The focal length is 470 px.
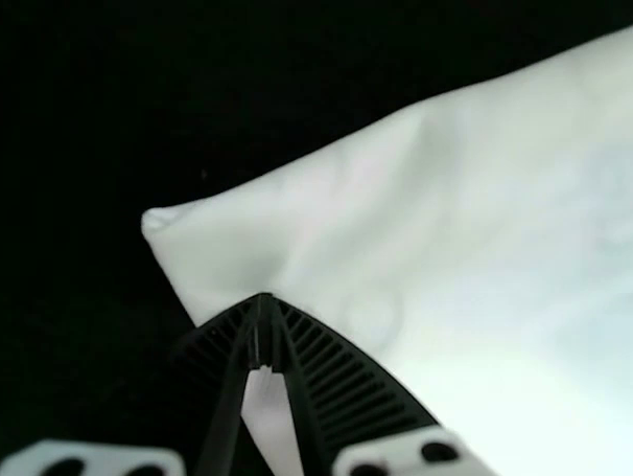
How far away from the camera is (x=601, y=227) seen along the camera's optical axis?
16.4 centimetres

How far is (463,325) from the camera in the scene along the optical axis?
160 mm

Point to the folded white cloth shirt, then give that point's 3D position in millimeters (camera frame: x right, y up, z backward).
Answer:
(456,254), at (47, -6, -159)

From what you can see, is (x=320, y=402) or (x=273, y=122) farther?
(x=273, y=122)

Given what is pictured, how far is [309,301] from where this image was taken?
150 millimetres

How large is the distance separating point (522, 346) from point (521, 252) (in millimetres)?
32

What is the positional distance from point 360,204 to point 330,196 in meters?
0.010

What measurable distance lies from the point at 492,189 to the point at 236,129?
8.6 cm

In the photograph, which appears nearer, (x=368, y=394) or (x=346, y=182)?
(x=368, y=394)

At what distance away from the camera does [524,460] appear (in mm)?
161

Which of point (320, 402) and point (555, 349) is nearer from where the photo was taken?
point (320, 402)

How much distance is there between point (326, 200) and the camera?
14.6 cm

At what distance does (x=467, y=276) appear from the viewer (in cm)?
16.0

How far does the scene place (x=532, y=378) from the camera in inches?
6.42

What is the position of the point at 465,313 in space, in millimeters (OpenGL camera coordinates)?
(50, -25, -160)

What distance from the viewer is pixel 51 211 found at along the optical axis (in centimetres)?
14.8

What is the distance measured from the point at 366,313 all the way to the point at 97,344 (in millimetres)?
89

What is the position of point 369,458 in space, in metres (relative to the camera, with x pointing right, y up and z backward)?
(0.008, -0.035, -0.077)
